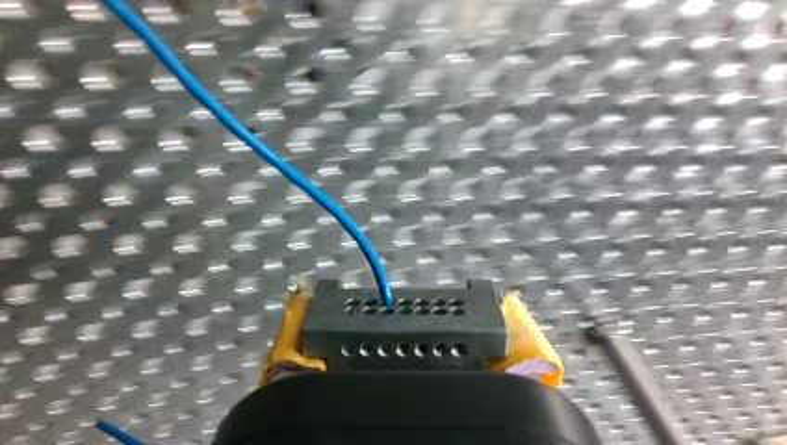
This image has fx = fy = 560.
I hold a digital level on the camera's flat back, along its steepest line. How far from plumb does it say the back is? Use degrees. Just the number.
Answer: 57
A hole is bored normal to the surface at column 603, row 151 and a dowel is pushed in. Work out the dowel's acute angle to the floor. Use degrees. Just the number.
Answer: 90
